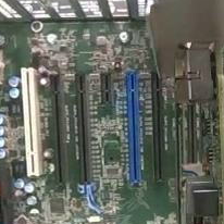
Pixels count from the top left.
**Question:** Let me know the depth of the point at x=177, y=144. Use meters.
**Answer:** about 0.355 metres

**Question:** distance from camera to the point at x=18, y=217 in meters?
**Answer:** about 0.363 metres

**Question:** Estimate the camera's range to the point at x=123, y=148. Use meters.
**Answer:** about 0.360 metres

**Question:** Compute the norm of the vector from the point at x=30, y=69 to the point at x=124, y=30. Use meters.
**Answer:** about 0.081 metres

